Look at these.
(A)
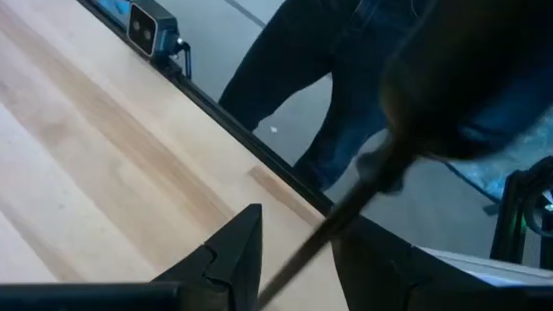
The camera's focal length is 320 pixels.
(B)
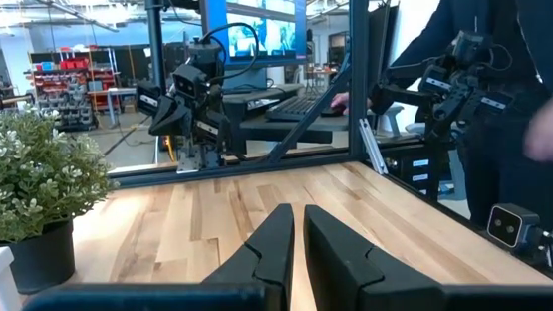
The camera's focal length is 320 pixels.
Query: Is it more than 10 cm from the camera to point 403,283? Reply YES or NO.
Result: NO
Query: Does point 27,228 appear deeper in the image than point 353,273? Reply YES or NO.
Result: YES
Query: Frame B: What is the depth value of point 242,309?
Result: 3.5 cm
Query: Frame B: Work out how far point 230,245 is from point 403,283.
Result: 36.3 cm
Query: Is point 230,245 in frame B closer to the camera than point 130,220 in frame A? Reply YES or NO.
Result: NO
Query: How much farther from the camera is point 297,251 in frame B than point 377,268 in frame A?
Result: 29.8 cm
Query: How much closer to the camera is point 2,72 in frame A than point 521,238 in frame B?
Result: 10.3 cm
